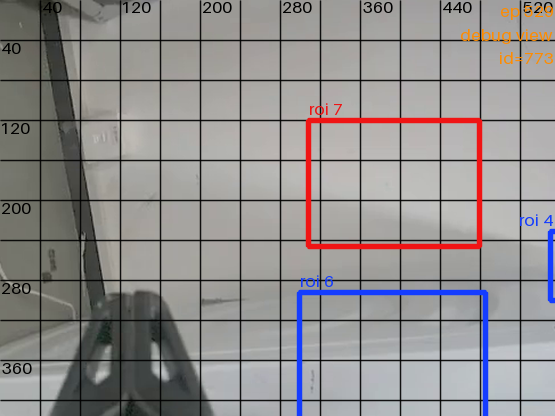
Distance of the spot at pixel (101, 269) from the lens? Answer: Roughly 116.2cm from the viewpoint.
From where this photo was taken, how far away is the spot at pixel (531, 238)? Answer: It's 103.4cm away.
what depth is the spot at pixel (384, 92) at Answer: I'd estimate 109.7cm.
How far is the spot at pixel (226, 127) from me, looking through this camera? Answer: Depth: 115.4cm.
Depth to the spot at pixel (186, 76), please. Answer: Estimated at 118.2cm.
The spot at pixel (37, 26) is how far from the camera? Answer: Close to 116.2cm.
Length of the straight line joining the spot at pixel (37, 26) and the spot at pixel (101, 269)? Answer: My estimate is 54.6cm.
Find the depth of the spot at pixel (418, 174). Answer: About 107.4cm from the camera.
